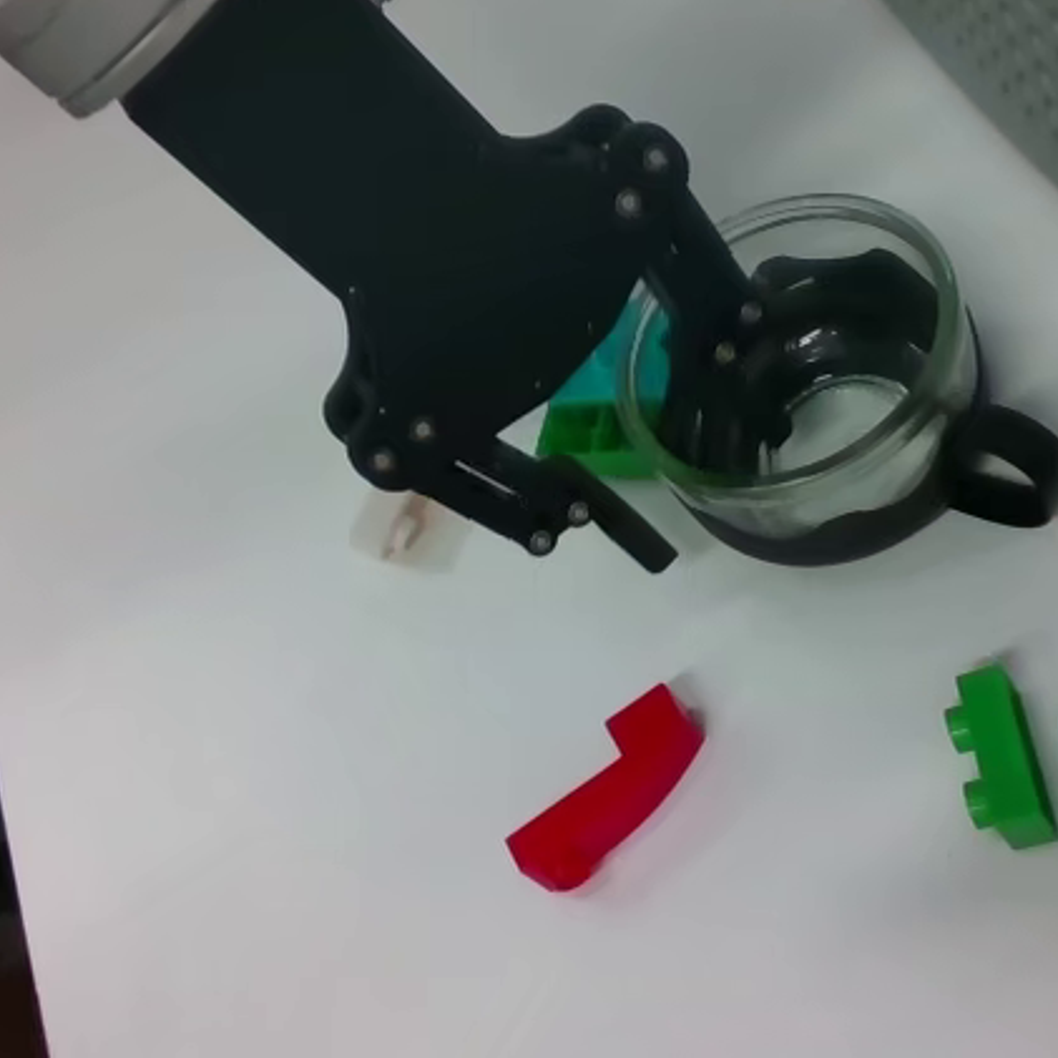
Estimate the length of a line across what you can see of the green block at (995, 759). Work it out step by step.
Physical size ≈ 3.4 cm
Endpoints: (972, 672), (1019, 847)
Apparent size = √((1019 − 972)² + (847 − 672)²) = 181 px
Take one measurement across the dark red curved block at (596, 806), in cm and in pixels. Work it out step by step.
Physical size ≈ 4.7 cm
Endpoints: (535, 879), (681, 707)
Apparent size = √((681 − 535)² + (879 − 707)²) = 226 px
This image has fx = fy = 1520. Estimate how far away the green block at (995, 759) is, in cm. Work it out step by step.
Depth = focal length × physical size ÷ apparent size = 1520 × 3.4 ÷ 181 = 28.6 cm
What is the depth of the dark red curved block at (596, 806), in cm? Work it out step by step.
Depth = focal length × physical size ÷ apparent size = 1520 × 4.7 ÷ 226 = 31.6 cm
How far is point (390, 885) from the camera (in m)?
0.352
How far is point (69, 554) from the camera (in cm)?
46.1
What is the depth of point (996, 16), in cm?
31.6
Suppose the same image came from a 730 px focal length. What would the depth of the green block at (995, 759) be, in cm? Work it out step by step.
Depth = focal length × physical size ÷ apparent size = 730 × 3.4 ÷ 181 = 13.7 cm
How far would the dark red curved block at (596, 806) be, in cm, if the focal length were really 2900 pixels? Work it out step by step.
Depth = focal length × physical size ÷ apparent size = 2900 × 4.7 ÷ 226 = 60.3 cm
